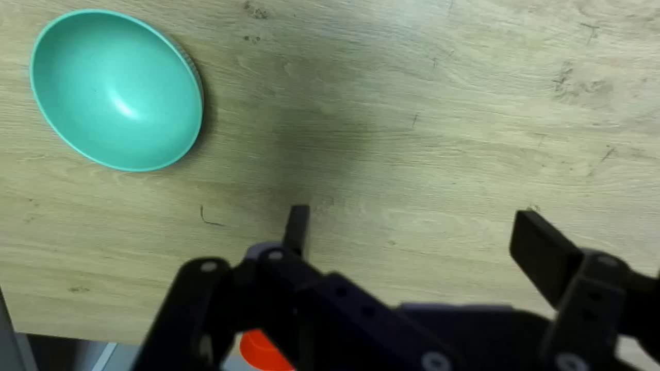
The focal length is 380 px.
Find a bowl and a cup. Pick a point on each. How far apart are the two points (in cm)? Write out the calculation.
Bowl: at (118, 93), depth ≈ 41.2 cm
Cup: at (264, 352), depth ≈ 43.5 cm
Gap in the image plane ≈ 33.1 cm
Depth gap = 43.5 - 41.2 = 2.3 cm
Total distance = √(gap in the image plane² + depth gap²) = √(33.1² + 2.3²) = 33.2 cm
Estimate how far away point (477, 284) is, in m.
0.564
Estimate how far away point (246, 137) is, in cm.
44.3
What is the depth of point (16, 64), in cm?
39.9
